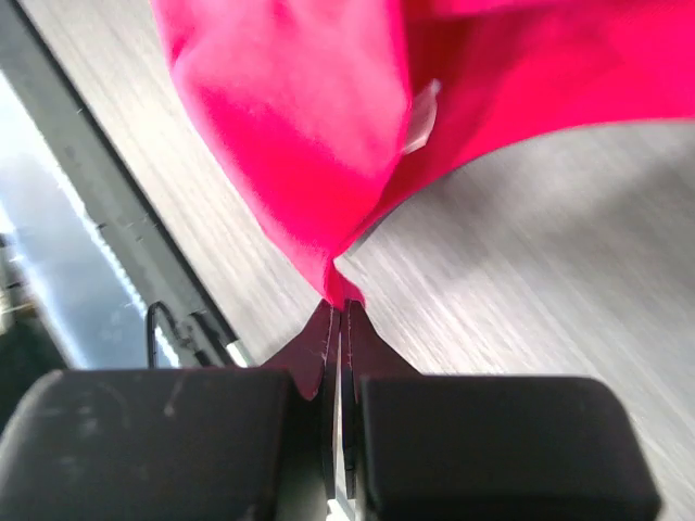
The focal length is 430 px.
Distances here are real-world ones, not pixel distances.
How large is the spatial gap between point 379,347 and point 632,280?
0.331 feet

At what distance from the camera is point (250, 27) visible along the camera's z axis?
0.589 ft

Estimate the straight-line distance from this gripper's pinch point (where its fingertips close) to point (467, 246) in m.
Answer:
0.066

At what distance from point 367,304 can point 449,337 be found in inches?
1.91

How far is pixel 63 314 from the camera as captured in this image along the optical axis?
0.684 meters

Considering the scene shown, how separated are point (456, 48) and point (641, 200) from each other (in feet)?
0.261

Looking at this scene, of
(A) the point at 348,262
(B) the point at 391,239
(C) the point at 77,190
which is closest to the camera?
(B) the point at 391,239

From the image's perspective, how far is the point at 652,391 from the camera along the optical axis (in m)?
0.152

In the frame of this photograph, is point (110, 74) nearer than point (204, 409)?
No

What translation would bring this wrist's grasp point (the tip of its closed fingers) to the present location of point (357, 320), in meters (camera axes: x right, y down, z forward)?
(0.005, -0.001, -0.029)

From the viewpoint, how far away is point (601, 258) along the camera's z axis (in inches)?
5.83

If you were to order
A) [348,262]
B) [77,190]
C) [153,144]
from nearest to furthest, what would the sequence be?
[348,262] → [153,144] → [77,190]

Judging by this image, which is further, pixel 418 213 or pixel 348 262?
pixel 348 262

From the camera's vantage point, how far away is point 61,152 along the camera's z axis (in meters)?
0.446

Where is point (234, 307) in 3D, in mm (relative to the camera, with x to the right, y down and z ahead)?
(-88, 36, 325)

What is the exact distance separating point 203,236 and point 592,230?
0.258 meters

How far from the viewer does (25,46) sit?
1.354 ft

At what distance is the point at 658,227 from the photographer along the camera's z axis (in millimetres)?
134

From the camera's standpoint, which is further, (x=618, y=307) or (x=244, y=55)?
(x=244, y=55)

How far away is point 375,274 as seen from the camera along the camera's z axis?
220mm

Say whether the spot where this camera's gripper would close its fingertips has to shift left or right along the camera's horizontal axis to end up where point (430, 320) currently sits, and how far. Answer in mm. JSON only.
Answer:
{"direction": "right", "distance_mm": 42}

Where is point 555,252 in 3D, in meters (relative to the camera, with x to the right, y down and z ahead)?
(0.077, -0.003, 0.157)

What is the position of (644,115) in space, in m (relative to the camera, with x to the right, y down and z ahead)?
(0.088, -0.043, 0.125)

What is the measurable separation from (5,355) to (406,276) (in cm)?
107.7

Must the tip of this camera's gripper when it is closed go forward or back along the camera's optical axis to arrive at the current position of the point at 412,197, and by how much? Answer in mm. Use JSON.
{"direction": "forward", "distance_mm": 40}

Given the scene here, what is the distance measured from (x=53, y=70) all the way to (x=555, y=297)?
466 millimetres

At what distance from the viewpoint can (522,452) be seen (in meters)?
0.031
